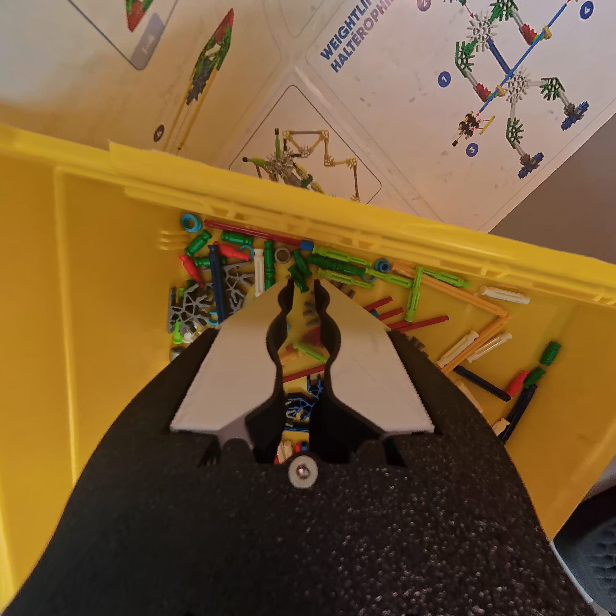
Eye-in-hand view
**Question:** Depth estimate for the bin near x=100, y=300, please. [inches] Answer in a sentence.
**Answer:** It's about 3.9 inches away.

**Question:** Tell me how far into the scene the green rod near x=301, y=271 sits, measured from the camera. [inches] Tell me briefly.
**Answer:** 6.2 inches, roughly.

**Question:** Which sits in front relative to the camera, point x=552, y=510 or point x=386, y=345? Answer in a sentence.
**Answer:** Point x=386, y=345 is in front.

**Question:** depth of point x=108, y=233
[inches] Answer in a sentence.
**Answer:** Point x=108, y=233 sits about 3.7 inches away.

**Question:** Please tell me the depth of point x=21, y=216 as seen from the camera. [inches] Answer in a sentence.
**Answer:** It's about 2.6 inches away.

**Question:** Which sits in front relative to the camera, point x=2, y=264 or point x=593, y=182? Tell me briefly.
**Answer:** Point x=2, y=264, by the look of it.

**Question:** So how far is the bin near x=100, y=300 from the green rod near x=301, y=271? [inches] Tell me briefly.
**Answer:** Around 3.8 inches, point to point.

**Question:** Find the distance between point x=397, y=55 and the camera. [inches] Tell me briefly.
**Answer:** 5.2 inches from the camera.

